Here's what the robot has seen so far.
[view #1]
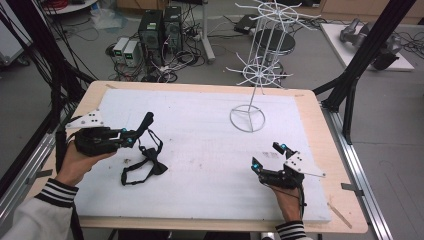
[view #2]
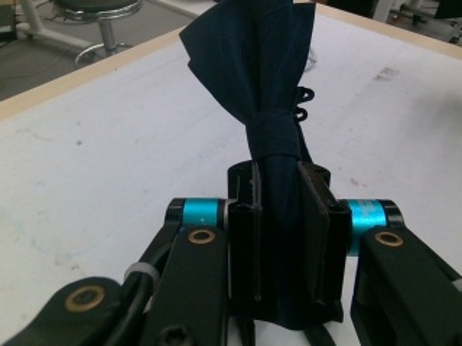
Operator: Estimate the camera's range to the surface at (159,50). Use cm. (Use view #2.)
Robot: Close to 47.5 cm.
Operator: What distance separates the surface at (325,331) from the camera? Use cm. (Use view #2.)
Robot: Close to 20.9 cm.
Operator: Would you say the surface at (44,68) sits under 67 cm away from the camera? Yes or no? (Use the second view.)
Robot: no
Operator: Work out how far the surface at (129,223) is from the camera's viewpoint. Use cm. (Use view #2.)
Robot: The camera is 26.7 cm from the surface at (129,223).
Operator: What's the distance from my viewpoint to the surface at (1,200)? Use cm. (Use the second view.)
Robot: Roughly 27.9 cm from the viewpoint.
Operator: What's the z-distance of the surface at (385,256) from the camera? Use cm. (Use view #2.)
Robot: Depth: 6.1 cm.
